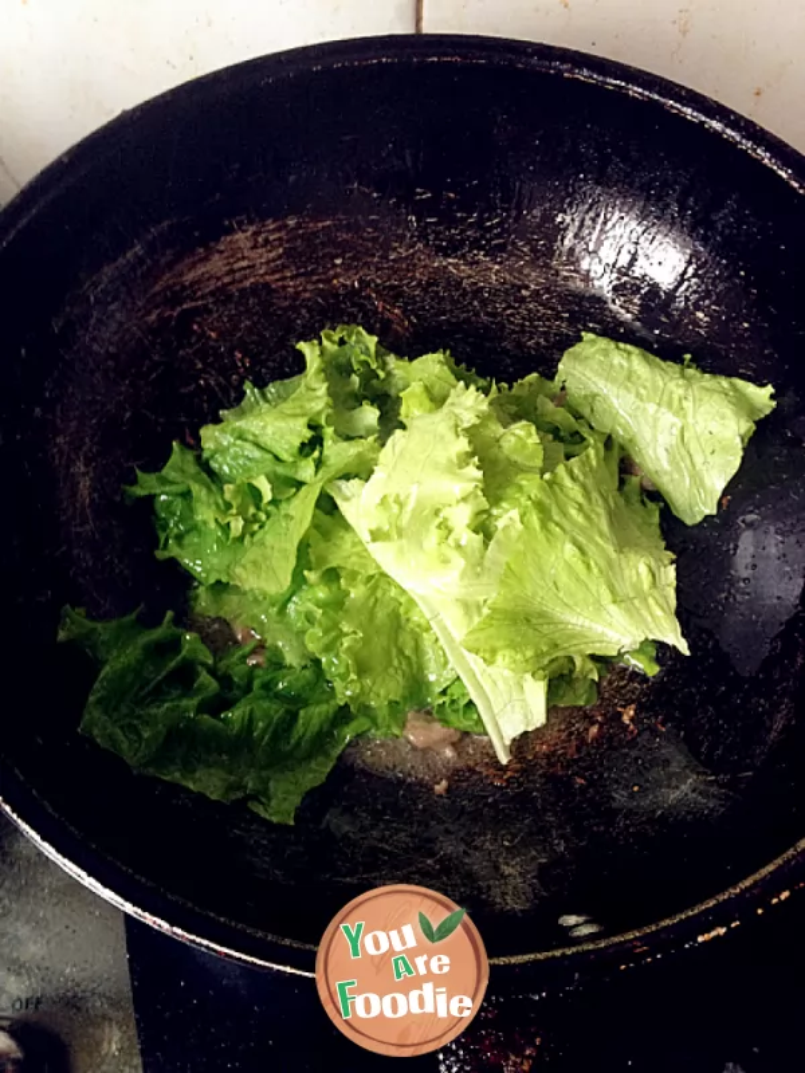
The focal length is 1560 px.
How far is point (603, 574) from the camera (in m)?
0.556
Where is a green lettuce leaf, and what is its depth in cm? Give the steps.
Position in the image: (444, 547)
Edges: (404, 397), (506, 757)
Size in the image = √((506 - 404)² + (757 - 397)²) = 374 px
Actual size ≈ 13.5 cm
Depth = focal length · actual size / size in the image = 1560 · 13.5 / 374 = 56.3 cm
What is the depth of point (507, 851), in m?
0.584
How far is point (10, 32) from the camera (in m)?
0.624
